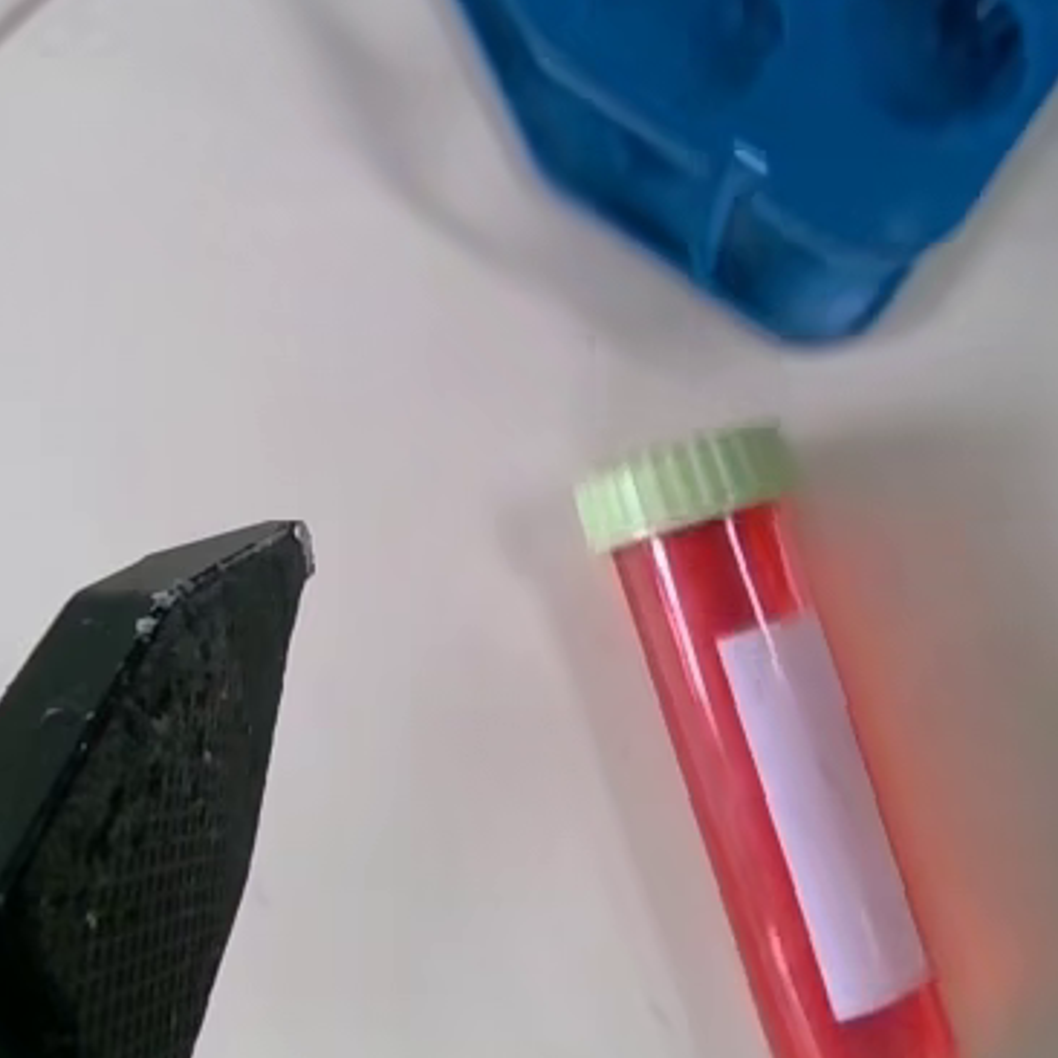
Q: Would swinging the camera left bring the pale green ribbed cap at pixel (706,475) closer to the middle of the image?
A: no
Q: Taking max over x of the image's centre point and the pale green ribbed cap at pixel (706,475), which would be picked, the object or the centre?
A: the object
